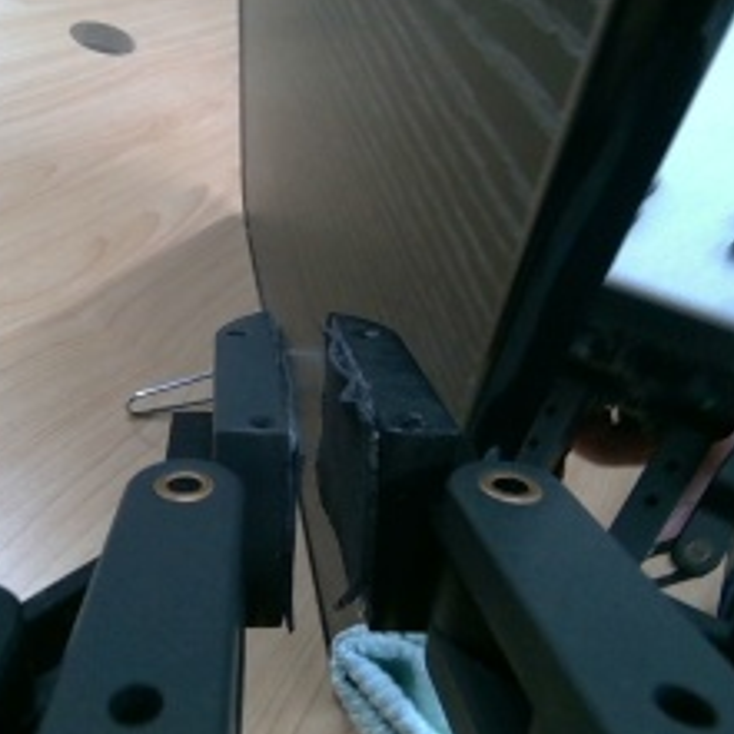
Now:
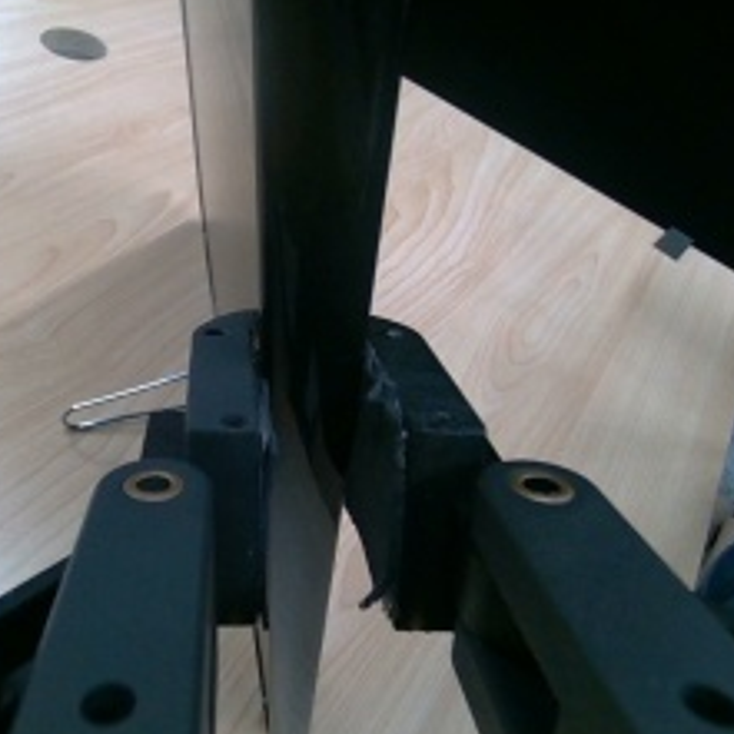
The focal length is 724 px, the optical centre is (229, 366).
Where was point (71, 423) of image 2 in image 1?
[134, 410]
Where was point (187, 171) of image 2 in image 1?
[222, 165]
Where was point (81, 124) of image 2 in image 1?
[116, 117]
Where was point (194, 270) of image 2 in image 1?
[238, 263]
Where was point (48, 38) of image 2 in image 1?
[76, 31]
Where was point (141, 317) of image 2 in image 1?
[190, 307]
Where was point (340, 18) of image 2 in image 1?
moved
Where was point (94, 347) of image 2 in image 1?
[149, 336]
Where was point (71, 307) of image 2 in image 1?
[123, 297]
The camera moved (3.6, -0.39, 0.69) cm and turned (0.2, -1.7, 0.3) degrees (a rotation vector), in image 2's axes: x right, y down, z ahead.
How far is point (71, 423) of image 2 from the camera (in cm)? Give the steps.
Match in image 1: (134, 410)
Lens distortion: small
With the camera's turn undone = (134, 410) rotated by (-0.2, 1.7, -0.3) degrees = (156, 413)
Parallax in x = 156 − 71 = 85 px
Pixels from centre = 156 − 229 = -73 px
Depth = (focal length × move right − pixels from centre × move ahead) ÷ parallax = (724 × 3.6 − (-73) × 0.69) ÷ 85 = (2606.4 − (-50.37)) ÷ 85 = 2656.77 ÷ 85 = 31.3 cm
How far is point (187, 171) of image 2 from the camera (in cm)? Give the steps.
Match in image 1: (222, 165)
Lens distortion: small
With the camera's turn undone = (222, 165) rotated by (-0.2, 1.7, -0.3) degrees = (242, 168)
Parallax in x = 242 − 187 = 55 px
Pixels from centre = 242 − 229 = 13 px
Depth = (focal length × move right − pixels from centre × move ahead) ÷ parallax = (724 × 3.6 − 13 × 0.69) ÷ 55 = (2606.4 − 8.97) ÷ 55 = 2597.43 ÷ 55 = 47.2 cm
